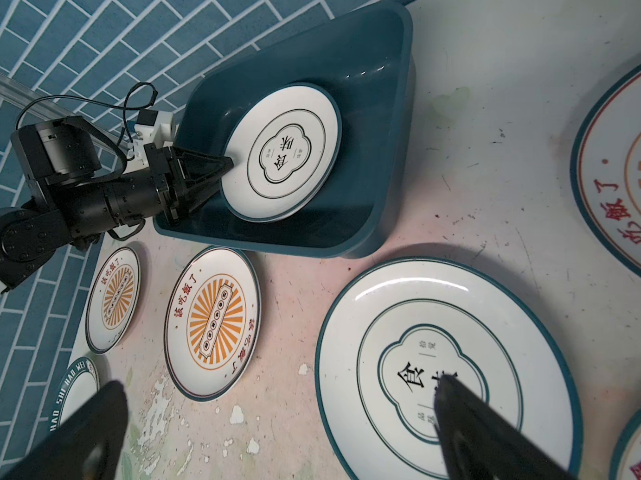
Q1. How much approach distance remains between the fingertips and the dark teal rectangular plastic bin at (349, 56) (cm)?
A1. ~34.8 cm

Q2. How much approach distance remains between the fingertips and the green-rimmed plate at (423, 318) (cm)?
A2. ~13.9 cm

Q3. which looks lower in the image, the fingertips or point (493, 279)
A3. the fingertips

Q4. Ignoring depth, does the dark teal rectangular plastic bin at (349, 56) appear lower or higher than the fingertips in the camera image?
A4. higher

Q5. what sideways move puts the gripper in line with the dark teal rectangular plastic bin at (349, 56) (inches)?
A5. right by 3.7 in

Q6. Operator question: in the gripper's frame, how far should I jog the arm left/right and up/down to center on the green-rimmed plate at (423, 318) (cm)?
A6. right by 12.9 cm; down by 10.7 cm

